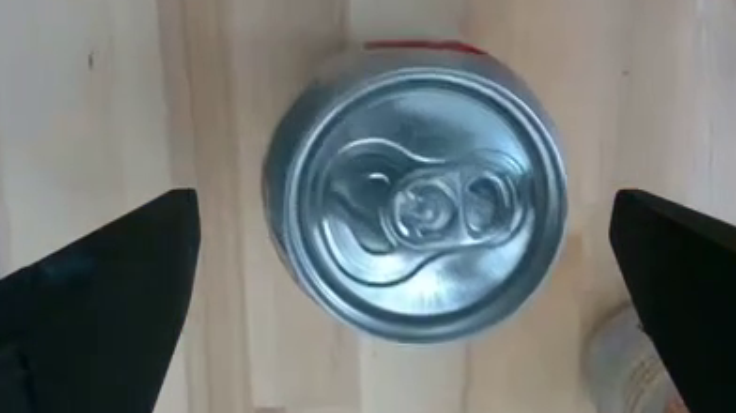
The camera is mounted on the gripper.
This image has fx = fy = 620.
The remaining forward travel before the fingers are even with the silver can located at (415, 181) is nine millimetres.
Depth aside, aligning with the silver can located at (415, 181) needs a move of one millimetre to the left and four millimetres up.
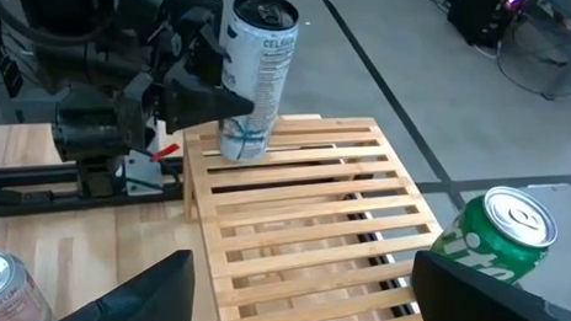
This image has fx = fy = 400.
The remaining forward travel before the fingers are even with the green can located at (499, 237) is one hundred fifty-seven millimetres.
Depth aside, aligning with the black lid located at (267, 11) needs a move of nineteen millimetres to the left and eighty-seven millimetres up.
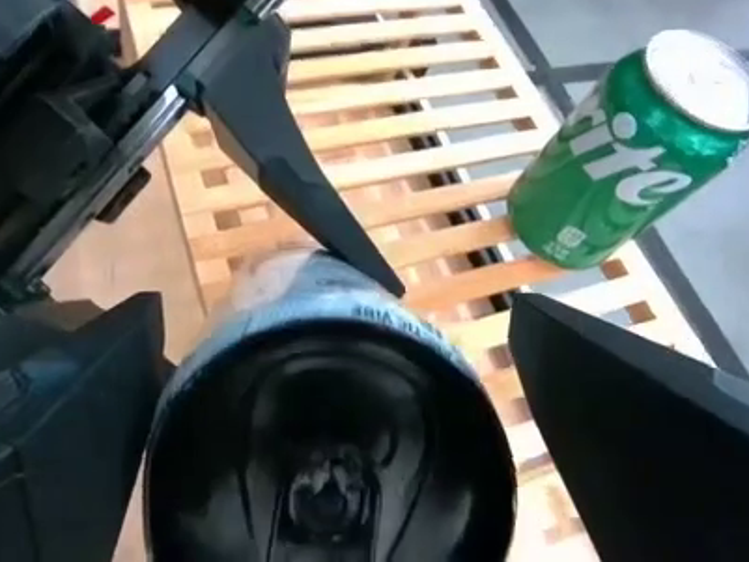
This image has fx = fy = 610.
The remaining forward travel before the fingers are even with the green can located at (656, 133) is one hundred fifty millimetres.
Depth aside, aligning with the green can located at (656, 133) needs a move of one hundred thirty-seven millimetres to the right and two millimetres up.
